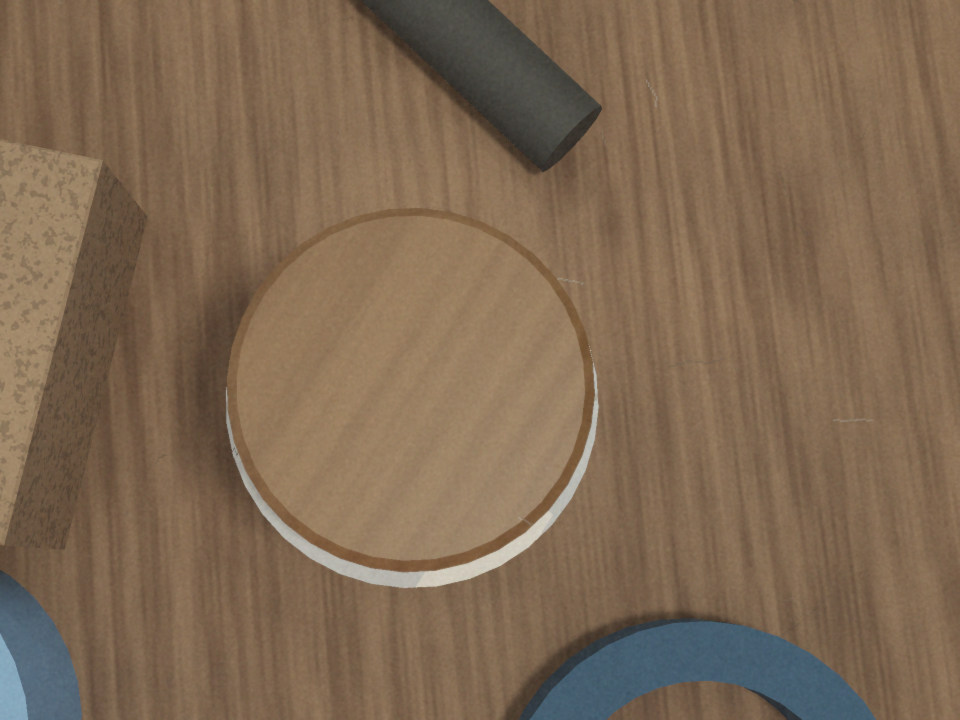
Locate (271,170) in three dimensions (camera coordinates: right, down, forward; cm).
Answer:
(-6.0, -5.5, 38.9)

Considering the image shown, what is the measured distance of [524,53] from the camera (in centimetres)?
37.2

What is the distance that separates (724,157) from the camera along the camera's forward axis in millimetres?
395

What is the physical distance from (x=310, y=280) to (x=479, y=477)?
46 mm

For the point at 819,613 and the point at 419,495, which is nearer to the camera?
the point at 419,495

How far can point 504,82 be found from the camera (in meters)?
0.37

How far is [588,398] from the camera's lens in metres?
0.24

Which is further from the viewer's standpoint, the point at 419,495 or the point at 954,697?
the point at 954,697

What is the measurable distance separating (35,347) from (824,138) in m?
0.23

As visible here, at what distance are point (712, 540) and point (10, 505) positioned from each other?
0.613ft

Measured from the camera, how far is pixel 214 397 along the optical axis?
0.38 metres

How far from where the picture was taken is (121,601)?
1.210ft

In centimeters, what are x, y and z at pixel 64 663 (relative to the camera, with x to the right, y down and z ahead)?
(-11.1, 8.1, 35.8)

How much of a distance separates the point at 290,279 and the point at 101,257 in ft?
0.42

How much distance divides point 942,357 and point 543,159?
5.08 inches

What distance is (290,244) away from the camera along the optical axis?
38.6 cm

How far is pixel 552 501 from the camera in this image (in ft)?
0.77

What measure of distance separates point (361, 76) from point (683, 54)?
9.6 cm

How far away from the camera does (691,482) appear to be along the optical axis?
1.246 ft

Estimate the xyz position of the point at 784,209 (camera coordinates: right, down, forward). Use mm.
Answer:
(89, -44, 393)

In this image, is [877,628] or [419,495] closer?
[419,495]
